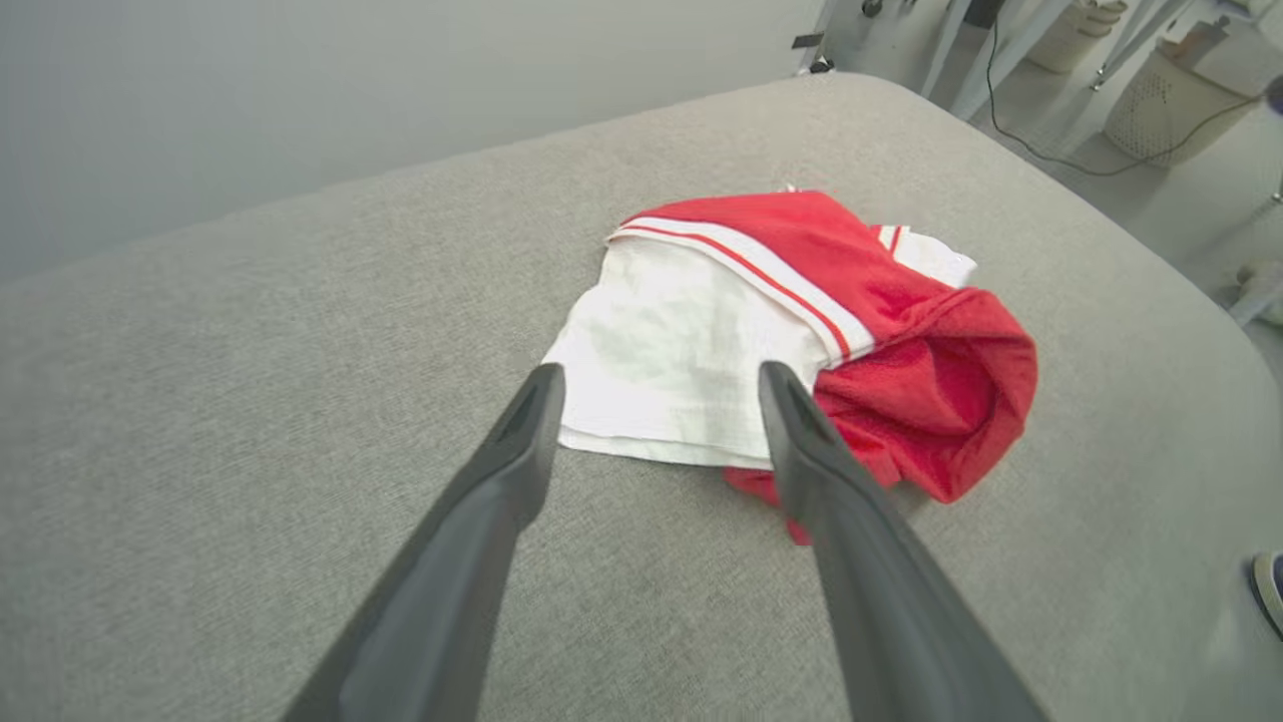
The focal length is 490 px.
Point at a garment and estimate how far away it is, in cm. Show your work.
Position in the image: (750, 279)
Edges: (589, 290), (1028, 411)
Apparent size = sqrt((1028 - 589)^2 + (411 - 290)^2) = 455 px
Real size: about 18.7 cm
Depth = focal length * real size / apparent size = 490 * 18.7 / 455 = 20.1 cm
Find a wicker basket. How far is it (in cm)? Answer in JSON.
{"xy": [1169, 98], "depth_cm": 147.0}
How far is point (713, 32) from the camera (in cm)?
62.3
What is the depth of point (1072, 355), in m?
0.300
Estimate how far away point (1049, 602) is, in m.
0.211
